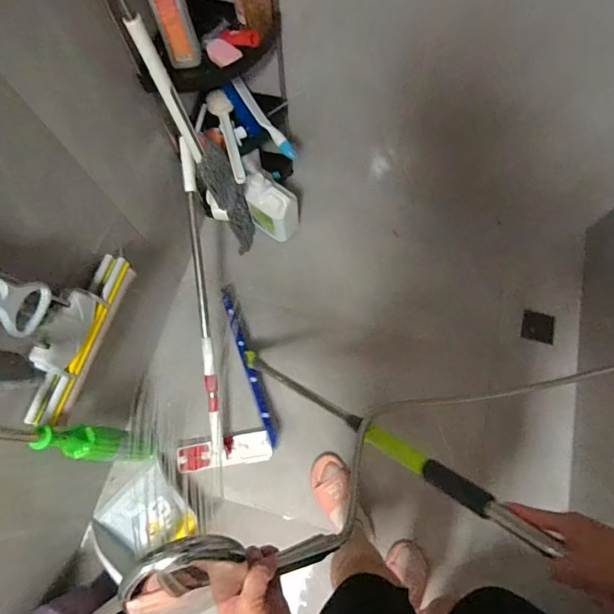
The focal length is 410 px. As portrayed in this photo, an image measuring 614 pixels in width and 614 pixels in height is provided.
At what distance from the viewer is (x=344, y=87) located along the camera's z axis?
48.80 inches

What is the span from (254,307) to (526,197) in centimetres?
100.9

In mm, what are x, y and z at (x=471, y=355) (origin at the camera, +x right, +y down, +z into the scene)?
(562, 165, 1399)

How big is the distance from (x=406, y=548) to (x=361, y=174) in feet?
3.964

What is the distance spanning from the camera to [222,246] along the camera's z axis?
4.667ft

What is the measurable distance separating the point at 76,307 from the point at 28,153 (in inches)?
11.30

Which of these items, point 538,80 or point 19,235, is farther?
point 538,80

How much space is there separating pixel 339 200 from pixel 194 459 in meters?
0.993

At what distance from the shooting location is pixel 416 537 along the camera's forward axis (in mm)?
1207

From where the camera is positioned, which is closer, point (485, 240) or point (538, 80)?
point (538, 80)

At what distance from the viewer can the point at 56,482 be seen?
1.143 meters

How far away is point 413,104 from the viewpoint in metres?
1.315

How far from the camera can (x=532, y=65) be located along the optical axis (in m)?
1.161

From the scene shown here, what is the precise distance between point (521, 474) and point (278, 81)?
1.392 m

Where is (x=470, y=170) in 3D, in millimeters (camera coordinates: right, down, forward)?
(574, -478, 1434)

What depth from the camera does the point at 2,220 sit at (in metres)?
0.646

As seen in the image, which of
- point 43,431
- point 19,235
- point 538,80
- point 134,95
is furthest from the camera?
point 538,80

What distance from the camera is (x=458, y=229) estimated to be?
1.486 metres

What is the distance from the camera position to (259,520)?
3.974ft

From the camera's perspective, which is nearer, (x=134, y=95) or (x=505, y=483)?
(x=134, y=95)

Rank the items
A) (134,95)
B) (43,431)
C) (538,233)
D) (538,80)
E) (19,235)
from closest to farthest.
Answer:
(19,235) < (43,431) < (134,95) < (538,80) < (538,233)

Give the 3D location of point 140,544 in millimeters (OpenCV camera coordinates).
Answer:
(-466, 667, 1149)

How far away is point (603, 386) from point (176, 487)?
119.9cm
